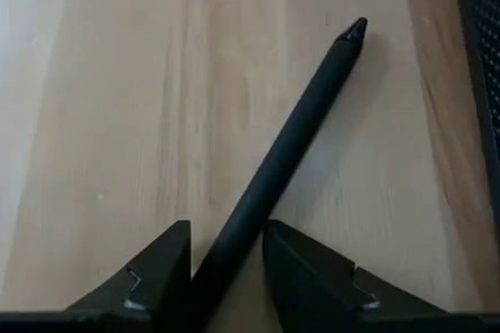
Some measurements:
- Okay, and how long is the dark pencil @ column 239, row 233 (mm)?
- About 100 mm, I think.
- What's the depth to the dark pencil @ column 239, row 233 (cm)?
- I'd say 9.4 cm.
